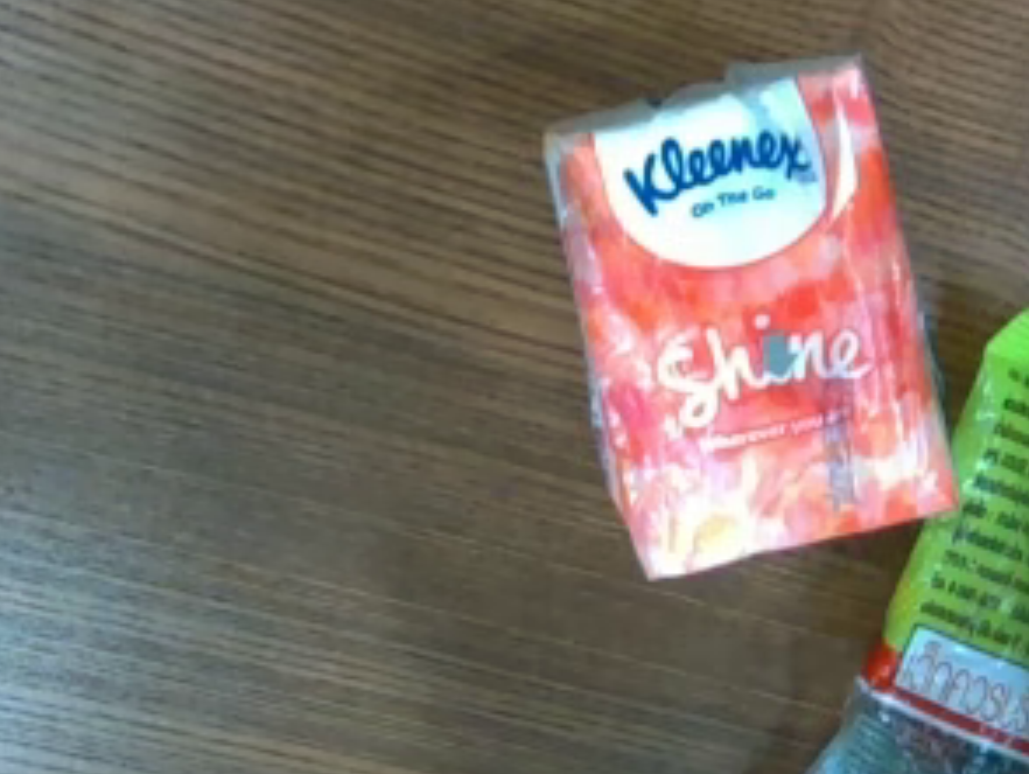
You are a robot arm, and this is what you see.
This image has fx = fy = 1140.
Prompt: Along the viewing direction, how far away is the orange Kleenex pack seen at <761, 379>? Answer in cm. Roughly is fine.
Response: The orange Kleenex pack seen at <761, 379> sits about 18 cm away.

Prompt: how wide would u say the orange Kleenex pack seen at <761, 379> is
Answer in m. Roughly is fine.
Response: 0.05 m, roughly.

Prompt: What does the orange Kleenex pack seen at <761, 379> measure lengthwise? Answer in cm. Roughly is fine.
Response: 7 cm.

